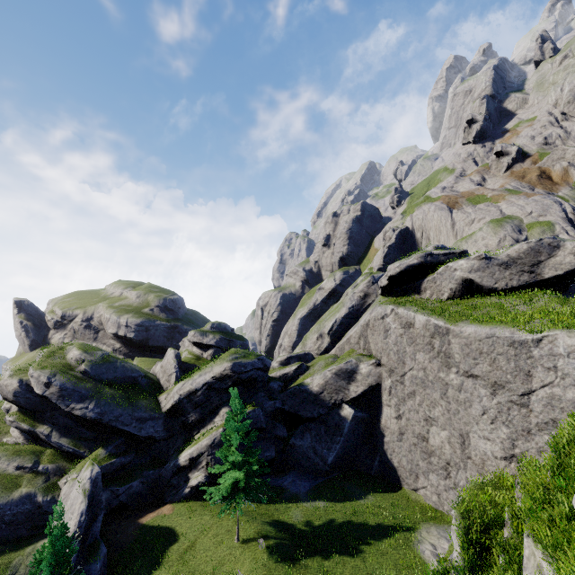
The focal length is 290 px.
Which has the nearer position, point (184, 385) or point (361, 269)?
point (184, 385)

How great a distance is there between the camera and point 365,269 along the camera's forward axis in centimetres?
6956

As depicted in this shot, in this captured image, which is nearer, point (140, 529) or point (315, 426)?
point (140, 529)

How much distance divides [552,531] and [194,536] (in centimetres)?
2327

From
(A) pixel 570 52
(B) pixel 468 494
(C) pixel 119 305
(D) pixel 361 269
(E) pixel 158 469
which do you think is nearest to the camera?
(B) pixel 468 494

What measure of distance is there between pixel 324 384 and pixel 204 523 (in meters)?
16.3

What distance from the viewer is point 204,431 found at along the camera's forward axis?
28984mm

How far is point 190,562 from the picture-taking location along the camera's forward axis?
66.9 feet

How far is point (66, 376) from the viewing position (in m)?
29.0

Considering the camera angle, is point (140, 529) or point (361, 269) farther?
point (361, 269)

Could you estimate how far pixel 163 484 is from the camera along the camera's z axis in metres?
28.9

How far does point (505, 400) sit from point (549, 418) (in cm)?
238

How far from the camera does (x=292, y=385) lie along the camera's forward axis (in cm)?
3559

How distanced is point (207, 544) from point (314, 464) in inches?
516

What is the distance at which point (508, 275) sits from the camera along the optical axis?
89.9ft

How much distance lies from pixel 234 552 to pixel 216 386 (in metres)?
12.8

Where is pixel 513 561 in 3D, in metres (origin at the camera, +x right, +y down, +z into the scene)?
(9.77, 11.83, 12.43)

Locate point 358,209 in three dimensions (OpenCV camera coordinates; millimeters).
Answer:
(19042, -20983, 77625)

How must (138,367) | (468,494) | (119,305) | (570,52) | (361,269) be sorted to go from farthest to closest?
(570,52) → (361,269) → (119,305) → (138,367) → (468,494)

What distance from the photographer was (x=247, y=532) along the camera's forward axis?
21656mm

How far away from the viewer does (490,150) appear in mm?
71062

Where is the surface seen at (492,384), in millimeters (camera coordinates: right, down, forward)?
(14315, 6734, 20047)

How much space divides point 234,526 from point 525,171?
73789 millimetres
